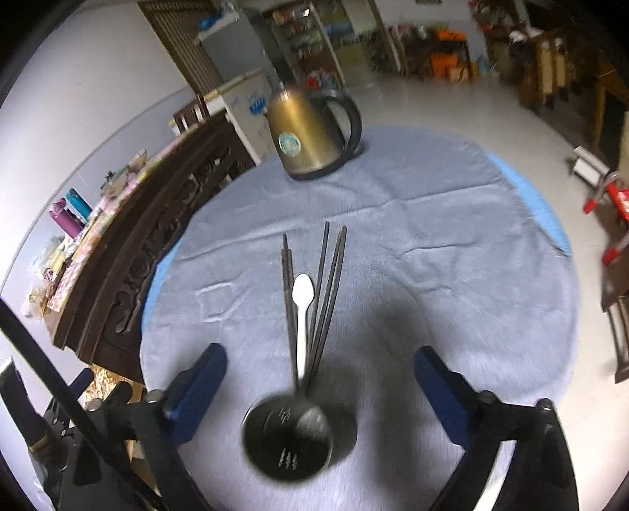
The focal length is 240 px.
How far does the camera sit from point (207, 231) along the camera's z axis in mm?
549

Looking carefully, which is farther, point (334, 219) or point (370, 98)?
point (370, 98)

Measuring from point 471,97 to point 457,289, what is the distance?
3.070 metres

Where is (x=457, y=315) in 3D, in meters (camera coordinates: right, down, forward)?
(0.163, 0.045, 0.249)

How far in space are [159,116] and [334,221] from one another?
2.060 m

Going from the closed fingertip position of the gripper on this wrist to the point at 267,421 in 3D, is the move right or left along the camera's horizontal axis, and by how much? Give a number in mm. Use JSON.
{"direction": "left", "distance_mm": 46}

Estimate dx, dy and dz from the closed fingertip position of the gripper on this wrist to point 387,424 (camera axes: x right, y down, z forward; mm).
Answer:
(71, 118, 84)

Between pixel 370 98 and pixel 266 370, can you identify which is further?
pixel 370 98

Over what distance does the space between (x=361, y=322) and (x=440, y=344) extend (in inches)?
3.94

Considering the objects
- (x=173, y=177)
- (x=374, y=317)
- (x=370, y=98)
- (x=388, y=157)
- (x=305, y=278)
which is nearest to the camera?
(x=374, y=317)

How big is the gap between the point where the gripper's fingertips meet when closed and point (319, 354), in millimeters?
168

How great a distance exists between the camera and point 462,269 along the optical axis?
0.906ft

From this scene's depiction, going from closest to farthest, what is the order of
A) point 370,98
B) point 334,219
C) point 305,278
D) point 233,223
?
1. point 305,278
2. point 334,219
3. point 233,223
4. point 370,98

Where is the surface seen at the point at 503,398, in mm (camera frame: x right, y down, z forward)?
(197, 129, 176)

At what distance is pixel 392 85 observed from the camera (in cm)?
256.1

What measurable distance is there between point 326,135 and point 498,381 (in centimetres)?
50.9

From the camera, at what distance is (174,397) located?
0.232 ft

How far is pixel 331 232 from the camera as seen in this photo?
394mm

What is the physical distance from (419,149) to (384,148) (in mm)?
84

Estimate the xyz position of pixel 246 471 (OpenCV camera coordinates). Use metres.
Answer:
(-0.091, 0.246, 0.221)

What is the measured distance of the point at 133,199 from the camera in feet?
1.499

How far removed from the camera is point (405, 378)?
23.5 cm

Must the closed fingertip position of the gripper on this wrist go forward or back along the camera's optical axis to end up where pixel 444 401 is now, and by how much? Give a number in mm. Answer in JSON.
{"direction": "back", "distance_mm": 52}

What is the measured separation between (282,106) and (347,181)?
208mm

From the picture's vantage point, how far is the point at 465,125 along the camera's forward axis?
1464 millimetres

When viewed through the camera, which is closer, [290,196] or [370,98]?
[290,196]

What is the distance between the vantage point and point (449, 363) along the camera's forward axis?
224 millimetres
